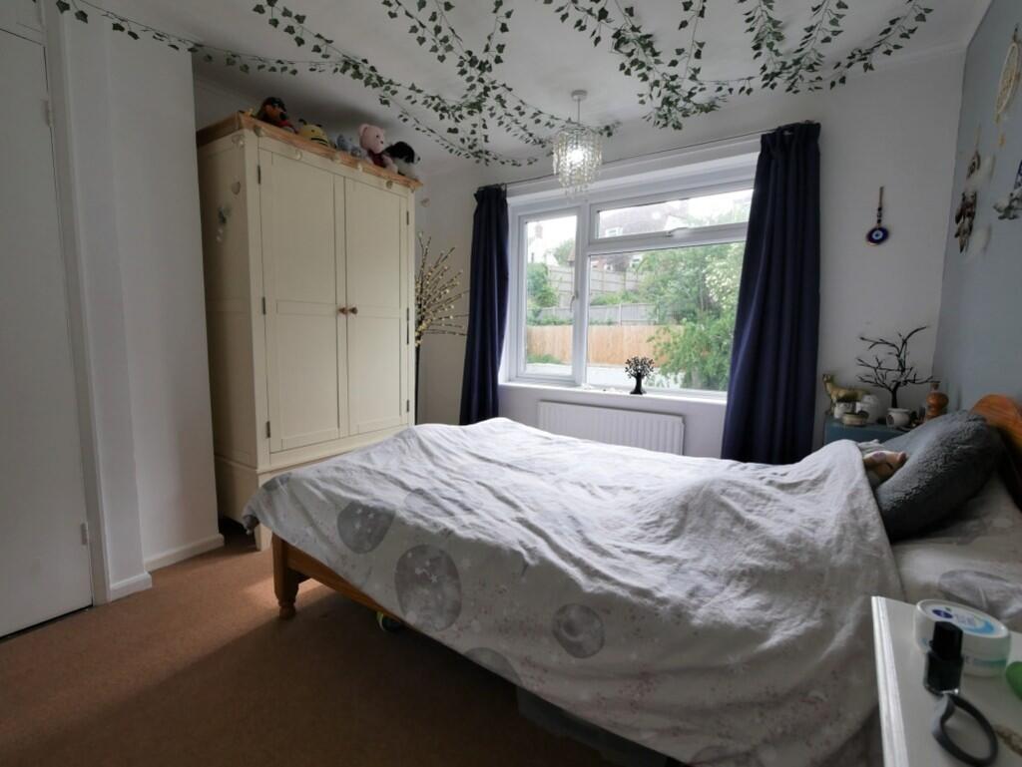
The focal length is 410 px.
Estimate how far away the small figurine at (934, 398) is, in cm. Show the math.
Edge pixels: (936, 381), (933, 419)
Physical size ≈ 15.4 cm
Size in the image = √((936 - 933)² + (419 - 381)²) = 38 px
Distance = focal length × physical size / size in the image = 410 × 15.4 / 38 = 166.2 cm
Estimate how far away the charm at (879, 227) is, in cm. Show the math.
Edge pixels: (884, 187), (868, 243)
Physical size ≈ 25.6 cm
Size in the image = √((884 - 868)² + (243 - 187)²) = 58 px
Distance = focal length × physical size / size in the image = 410 × 25.6 / 58 = 181.0 cm
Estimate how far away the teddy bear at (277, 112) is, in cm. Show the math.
Edge pixels: (255, 115), (295, 130)
Physical size ≈ 20.4 cm
Size in the image = √((295 - 255)² + (130 - 115)²) = 43 px
Distance = focal length × physical size / size in the image = 410 × 20.4 / 43 = 194.5 cm
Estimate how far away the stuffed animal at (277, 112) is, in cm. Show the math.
Edge pixels: (255, 115), (295, 129)
Physical size ≈ 20.3 cm
Size in the image = √((295 - 255)² + (129 - 115)²) = 42 px
Distance = focal length × physical size / size in the image = 410 × 20.3 / 42 = 198.2 cm
